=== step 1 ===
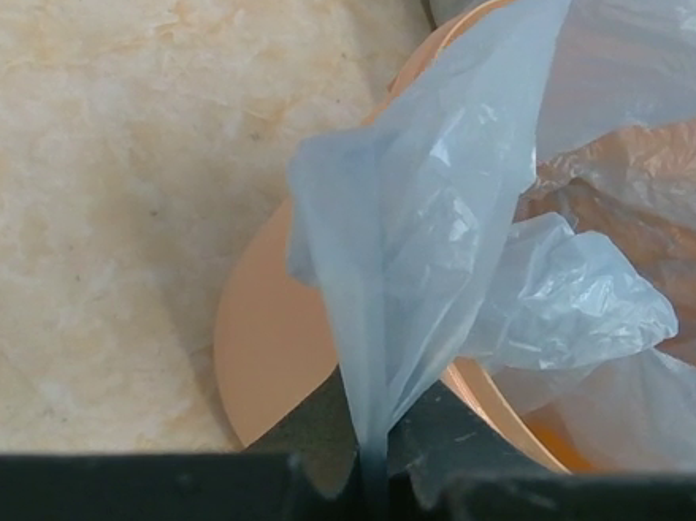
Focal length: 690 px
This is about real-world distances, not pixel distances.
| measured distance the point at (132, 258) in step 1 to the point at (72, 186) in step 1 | 57 mm |
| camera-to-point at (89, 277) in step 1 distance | 410 mm |
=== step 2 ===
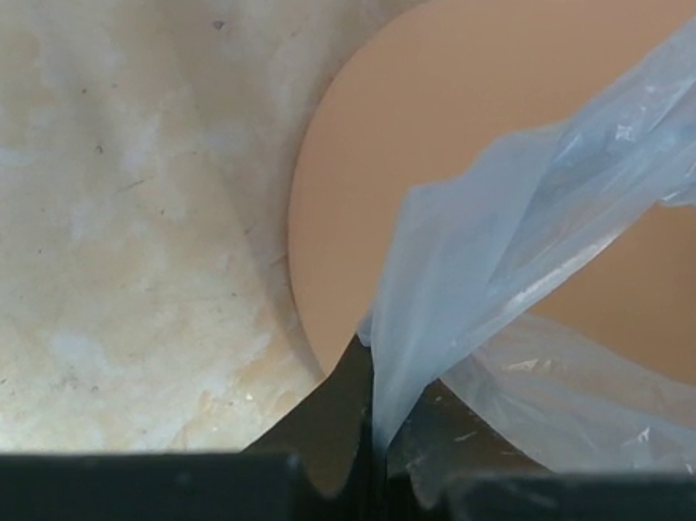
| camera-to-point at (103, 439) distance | 240 mm |
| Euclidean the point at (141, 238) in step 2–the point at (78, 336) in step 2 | 39 mm |
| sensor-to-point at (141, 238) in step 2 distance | 241 mm |
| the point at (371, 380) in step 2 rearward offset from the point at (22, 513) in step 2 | 71 mm |
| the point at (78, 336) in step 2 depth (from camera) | 231 mm |
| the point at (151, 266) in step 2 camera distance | 244 mm |
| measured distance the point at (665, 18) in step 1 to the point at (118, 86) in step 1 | 355 mm |
